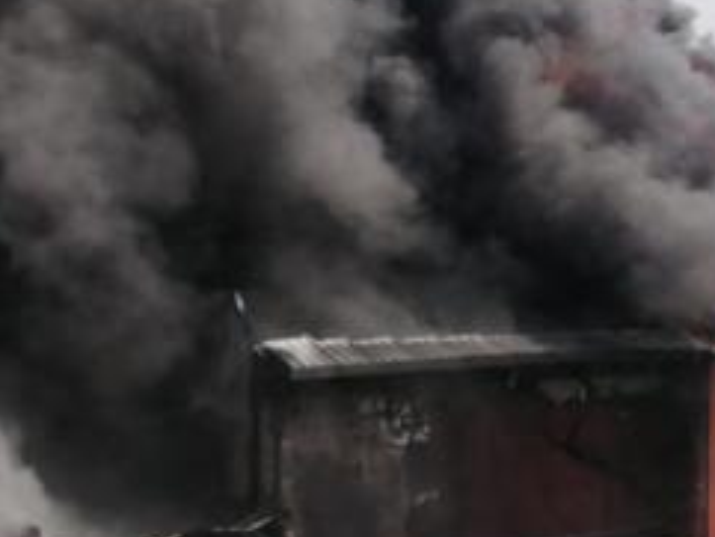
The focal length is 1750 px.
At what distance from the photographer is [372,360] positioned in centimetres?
1677

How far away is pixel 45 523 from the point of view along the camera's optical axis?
1950 cm

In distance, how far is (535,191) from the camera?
65.8 ft

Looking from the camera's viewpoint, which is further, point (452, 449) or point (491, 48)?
point (491, 48)

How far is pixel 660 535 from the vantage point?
702 inches

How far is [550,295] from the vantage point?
20.5 metres

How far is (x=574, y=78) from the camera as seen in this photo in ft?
68.4

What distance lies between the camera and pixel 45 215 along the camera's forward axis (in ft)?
61.6

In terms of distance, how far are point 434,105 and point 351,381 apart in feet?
17.3

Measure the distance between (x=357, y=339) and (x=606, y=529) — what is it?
328 cm

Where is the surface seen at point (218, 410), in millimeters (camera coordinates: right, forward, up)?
(-1609, 20395, -1649)

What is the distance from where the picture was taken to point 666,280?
61.5 feet

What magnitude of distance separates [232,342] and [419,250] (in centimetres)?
245

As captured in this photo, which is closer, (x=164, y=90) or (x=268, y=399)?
(x=268, y=399)

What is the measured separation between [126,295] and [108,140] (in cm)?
171

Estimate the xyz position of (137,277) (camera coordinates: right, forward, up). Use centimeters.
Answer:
(-241, 1943, -10)

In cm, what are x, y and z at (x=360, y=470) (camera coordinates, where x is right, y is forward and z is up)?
(3, 1703, -196)

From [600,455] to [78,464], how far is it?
6.41 m

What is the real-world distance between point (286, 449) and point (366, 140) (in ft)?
15.6

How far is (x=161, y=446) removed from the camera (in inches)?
819
